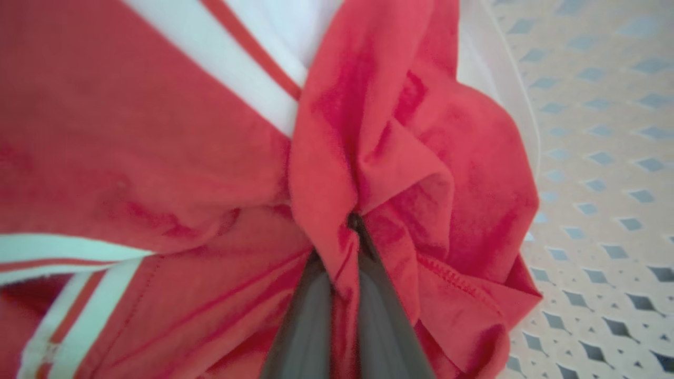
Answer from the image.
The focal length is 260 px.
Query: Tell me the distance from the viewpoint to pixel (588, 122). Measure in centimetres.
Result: 17.9 centimetres
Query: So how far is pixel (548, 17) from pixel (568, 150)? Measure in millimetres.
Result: 98 millimetres
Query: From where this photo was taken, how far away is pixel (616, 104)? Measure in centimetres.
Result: 17.2 centimetres
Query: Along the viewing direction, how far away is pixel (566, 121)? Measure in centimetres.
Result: 18.1 centimetres
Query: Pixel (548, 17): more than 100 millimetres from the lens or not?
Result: Yes
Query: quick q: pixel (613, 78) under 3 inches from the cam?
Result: No
